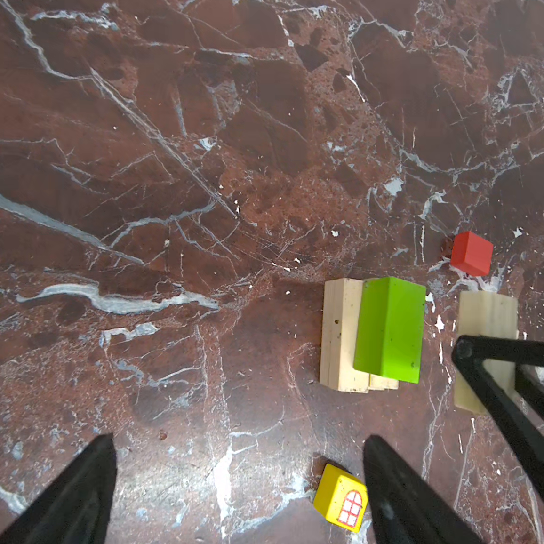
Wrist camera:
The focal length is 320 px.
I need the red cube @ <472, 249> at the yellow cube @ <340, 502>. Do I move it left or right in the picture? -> Left.
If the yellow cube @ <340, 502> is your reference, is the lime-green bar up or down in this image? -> Up.
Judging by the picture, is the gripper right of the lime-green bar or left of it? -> Left.
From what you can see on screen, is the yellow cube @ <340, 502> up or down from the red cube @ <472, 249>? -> Down.
